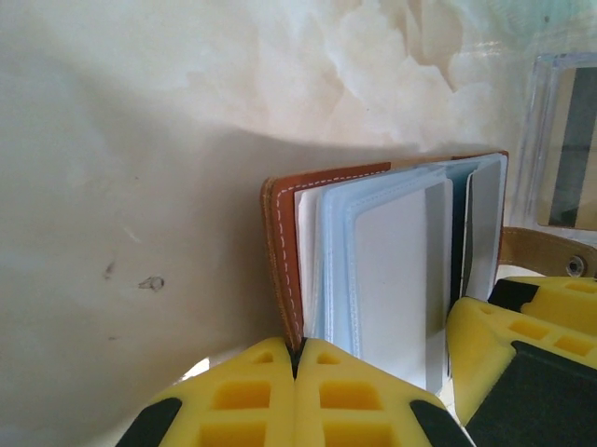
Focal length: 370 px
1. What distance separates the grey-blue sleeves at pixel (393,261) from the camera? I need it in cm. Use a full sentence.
From the viewpoint of this photo, the grey-blue sleeves at pixel (393,261) is 11.5 cm away.
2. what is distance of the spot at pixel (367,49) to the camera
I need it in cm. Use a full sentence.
From where the picture was taken, the spot at pixel (367,49) is about 11.3 cm away.
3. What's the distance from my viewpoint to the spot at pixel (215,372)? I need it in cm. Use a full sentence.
Seen from the camera, the spot at pixel (215,372) lies at a depth of 7.3 cm.
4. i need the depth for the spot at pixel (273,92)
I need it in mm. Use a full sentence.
The distance between the lens and the spot at pixel (273,92) is 94 mm.
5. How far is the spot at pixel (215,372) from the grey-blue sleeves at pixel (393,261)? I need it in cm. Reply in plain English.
Straight-line distance, the spot at pixel (215,372) to the grey-blue sleeves at pixel (393,261): 6.6 cm.
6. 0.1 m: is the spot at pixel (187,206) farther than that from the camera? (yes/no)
no
